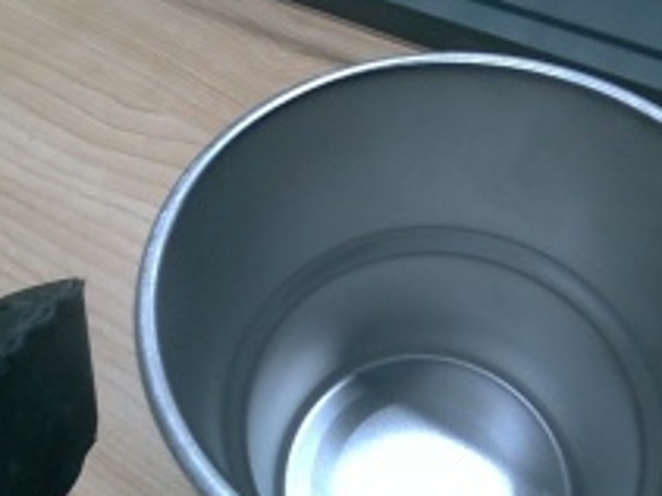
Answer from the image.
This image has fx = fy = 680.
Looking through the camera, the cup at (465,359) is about 0.138m away.
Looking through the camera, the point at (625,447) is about 0.100m away.
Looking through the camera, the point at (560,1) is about 0.215m away.
